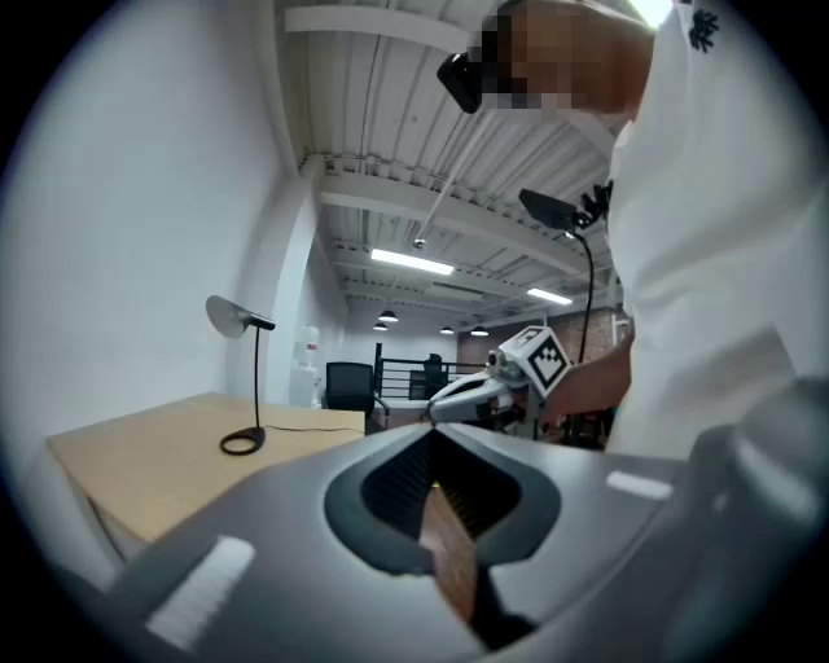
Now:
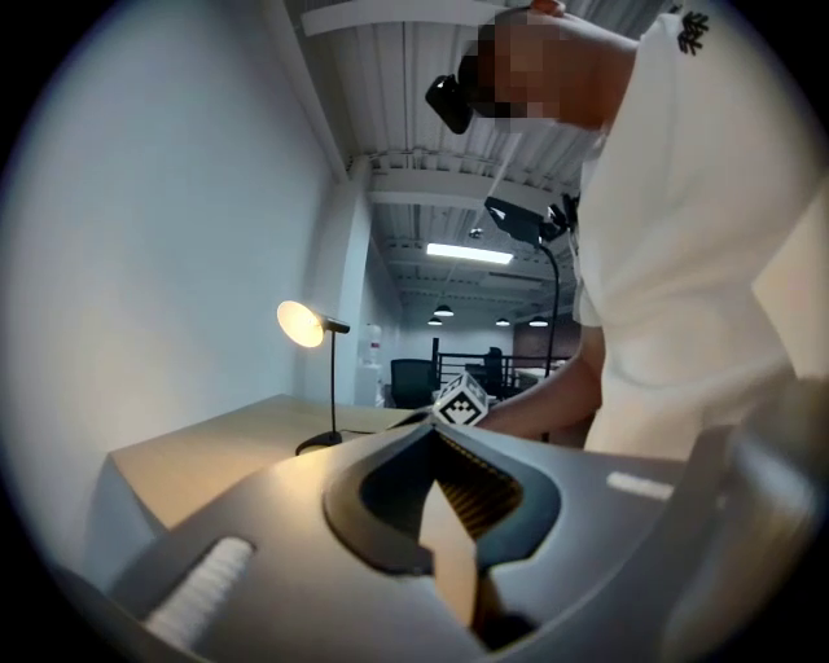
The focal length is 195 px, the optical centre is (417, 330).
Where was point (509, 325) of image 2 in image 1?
[453, 334]
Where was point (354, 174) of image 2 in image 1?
[306, 172]
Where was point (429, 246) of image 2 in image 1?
[374, 252]
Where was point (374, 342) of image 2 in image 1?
[311, 344]
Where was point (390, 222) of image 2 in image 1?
[339, 223]
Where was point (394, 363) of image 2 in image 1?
[330, 365]
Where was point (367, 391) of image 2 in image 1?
[302, 393]
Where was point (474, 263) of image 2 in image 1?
[420, 272]
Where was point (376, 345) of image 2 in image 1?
[313, 346]
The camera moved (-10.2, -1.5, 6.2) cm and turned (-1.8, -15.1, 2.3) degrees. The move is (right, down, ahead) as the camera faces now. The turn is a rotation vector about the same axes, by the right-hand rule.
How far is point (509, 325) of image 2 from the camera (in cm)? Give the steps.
In image 1: (453, 334)
Lens distortion: small
Corrected for the turn = (453, 334) rotated by (1.8, 15.1, -2.3) degrees = (510, 325)
Parallax in x = 510 - 509 = 1 px, too small to triangulate
Depth by eye: about 442.6 cm
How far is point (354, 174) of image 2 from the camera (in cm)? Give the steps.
In image 1: (306, 172)
Lens distortion: too large to triangulate
Depth by eye: about 142.3 cm
